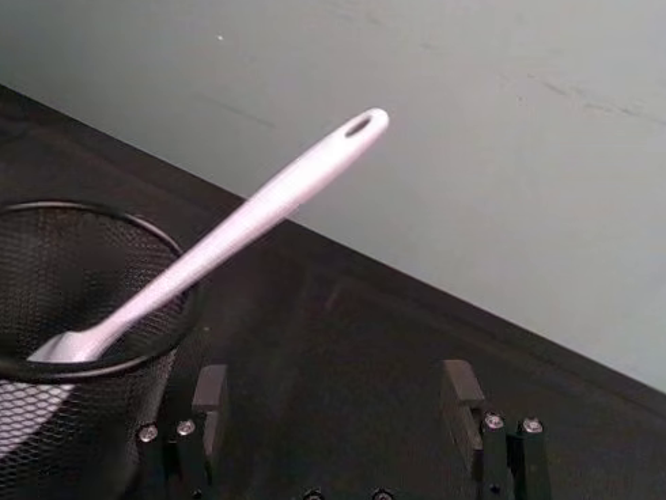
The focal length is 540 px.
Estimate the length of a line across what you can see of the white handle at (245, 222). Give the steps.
Real size ≈ 13.5 cm
Edge pixels: (98, 336), (387, 114)
Size in pixels = √((387 − 98)² + (336 − 114)²) = 364 px
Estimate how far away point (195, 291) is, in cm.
18.8
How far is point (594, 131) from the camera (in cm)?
63.0
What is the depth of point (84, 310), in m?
0.225
